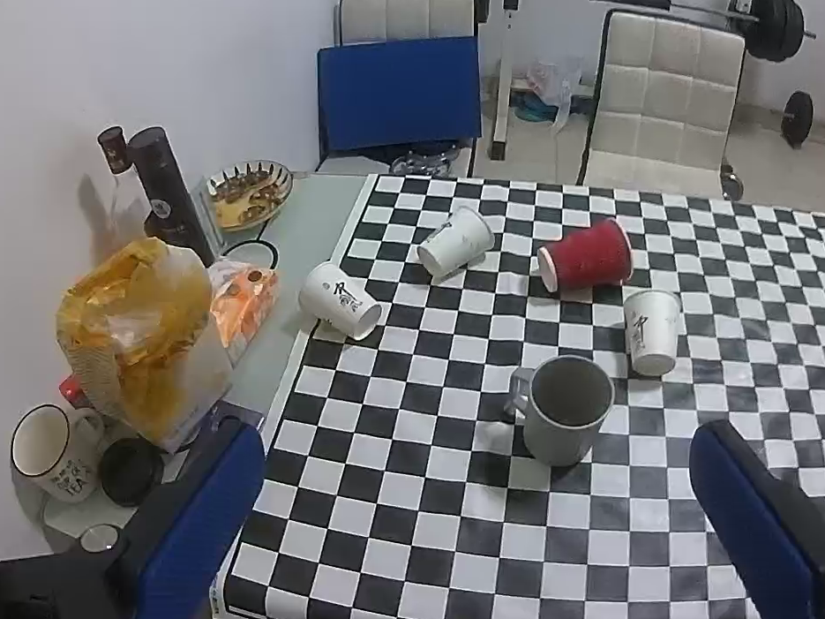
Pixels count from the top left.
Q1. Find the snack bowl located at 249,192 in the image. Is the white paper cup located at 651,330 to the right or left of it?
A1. right

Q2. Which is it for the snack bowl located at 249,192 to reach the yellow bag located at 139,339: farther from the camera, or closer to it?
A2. closer

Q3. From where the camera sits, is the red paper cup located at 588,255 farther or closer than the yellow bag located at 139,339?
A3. farther

